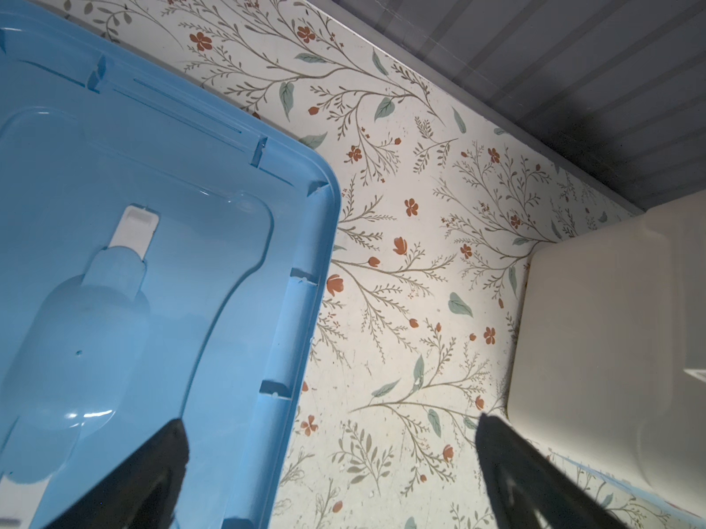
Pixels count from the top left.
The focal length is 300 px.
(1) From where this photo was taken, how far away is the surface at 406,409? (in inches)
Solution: 9.7 inches
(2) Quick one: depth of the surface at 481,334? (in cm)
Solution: 30.0 centimetres
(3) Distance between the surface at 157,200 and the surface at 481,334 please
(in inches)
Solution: 11.6 inches
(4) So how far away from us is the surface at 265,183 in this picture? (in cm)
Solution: 21.7 centimetres
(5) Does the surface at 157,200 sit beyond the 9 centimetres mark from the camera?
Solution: Yes
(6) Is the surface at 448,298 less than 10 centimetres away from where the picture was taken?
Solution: No
